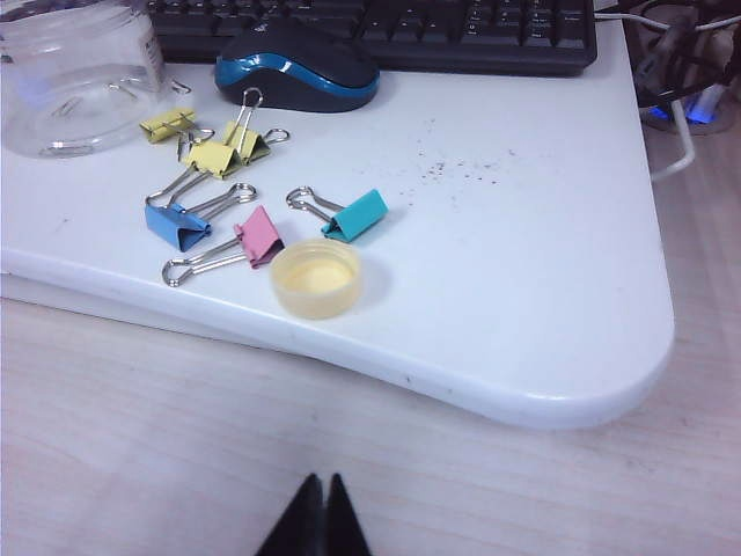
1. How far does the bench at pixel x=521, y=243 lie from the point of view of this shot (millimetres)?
Maybe 217 mm.
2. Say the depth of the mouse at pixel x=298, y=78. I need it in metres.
Roughly 0.293 m.
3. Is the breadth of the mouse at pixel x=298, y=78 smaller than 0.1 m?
yes
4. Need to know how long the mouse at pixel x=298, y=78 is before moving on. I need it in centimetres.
Probably 9.3 cm.
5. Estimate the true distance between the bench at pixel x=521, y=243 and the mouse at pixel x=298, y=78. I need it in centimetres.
They're about 16.0 cm apart.
